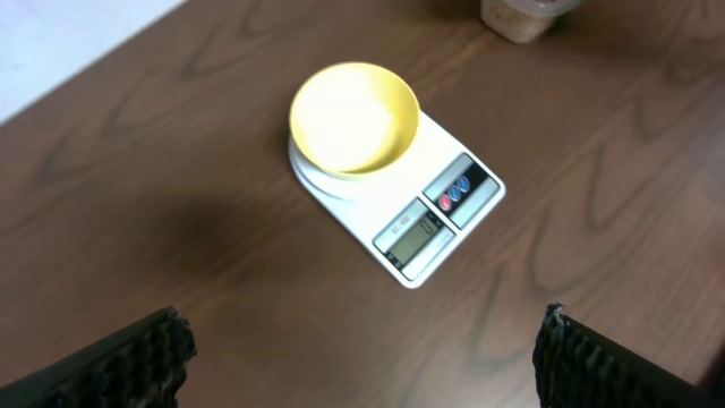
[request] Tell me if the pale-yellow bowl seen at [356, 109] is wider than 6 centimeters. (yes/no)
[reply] yes
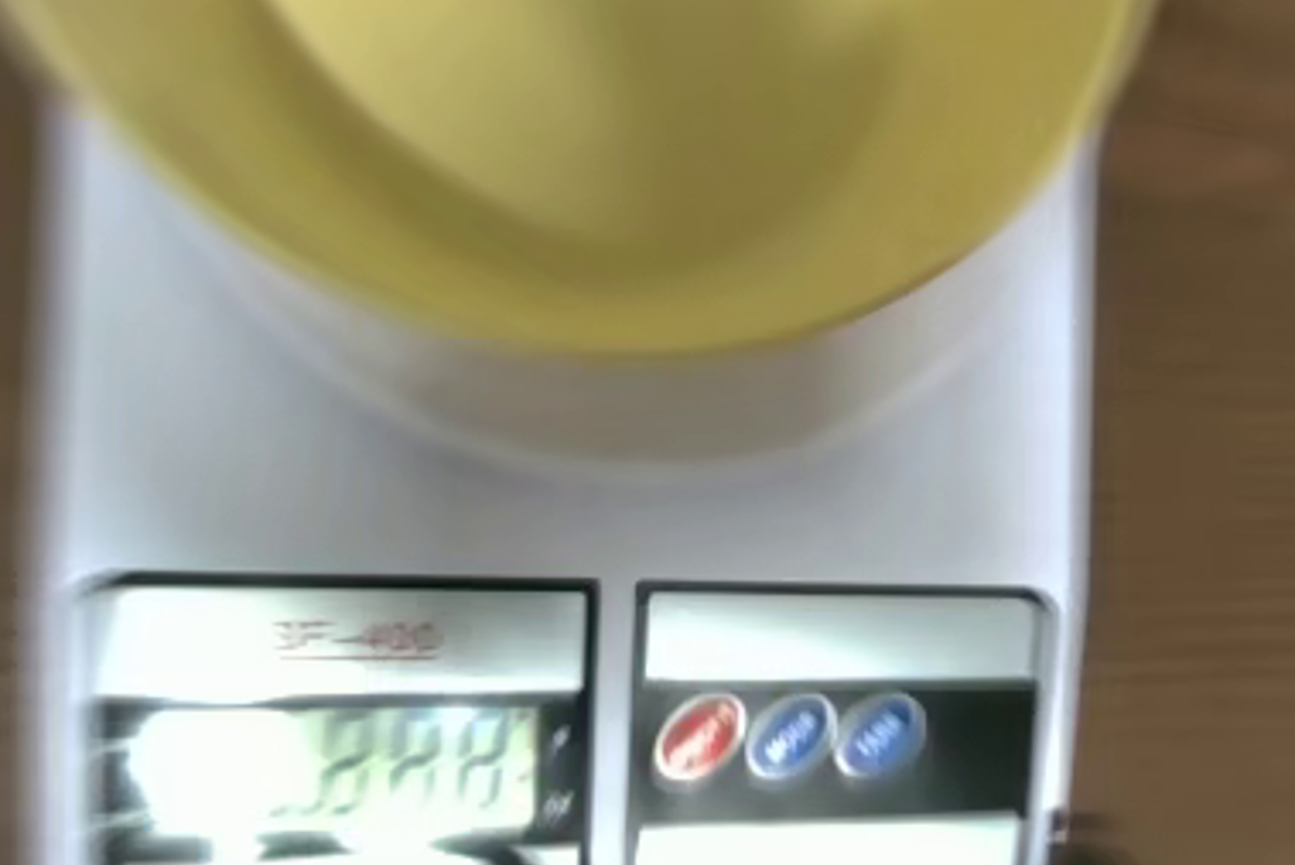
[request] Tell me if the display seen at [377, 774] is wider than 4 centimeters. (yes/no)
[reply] no
